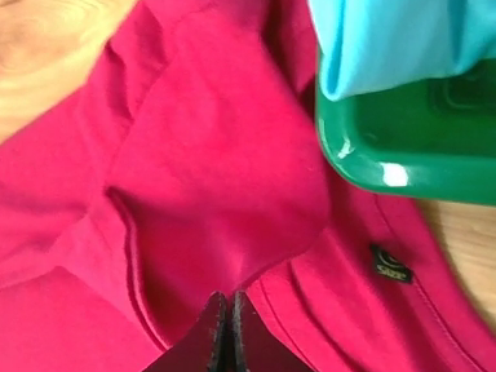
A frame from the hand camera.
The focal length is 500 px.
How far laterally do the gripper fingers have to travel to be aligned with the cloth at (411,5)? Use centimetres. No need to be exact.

Estimate: 4 centimetres to the right.

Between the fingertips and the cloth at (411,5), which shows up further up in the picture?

The cloth at (411,5) is further up in the picture.

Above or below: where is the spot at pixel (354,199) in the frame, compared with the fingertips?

The spot at pixel (354,199) appears above the fingertips in the frame.

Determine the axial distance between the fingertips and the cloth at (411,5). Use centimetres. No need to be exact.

About 3 centimetres, forward only.

